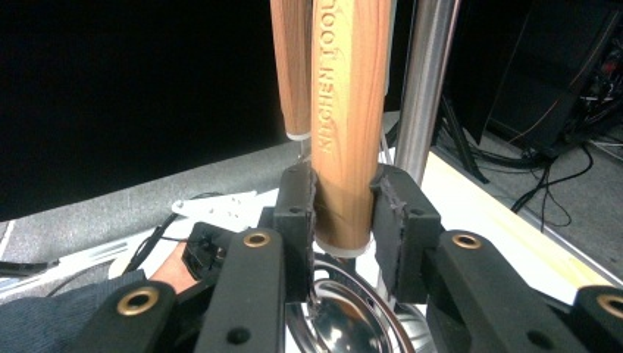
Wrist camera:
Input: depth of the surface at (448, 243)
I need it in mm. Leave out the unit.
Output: 70
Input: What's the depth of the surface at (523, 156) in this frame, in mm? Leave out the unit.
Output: 1504
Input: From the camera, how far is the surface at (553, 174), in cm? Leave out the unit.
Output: 143.5
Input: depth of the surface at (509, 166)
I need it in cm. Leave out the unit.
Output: 147.6
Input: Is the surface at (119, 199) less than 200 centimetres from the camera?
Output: yes
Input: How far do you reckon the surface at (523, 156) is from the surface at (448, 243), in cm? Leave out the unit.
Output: 174.2
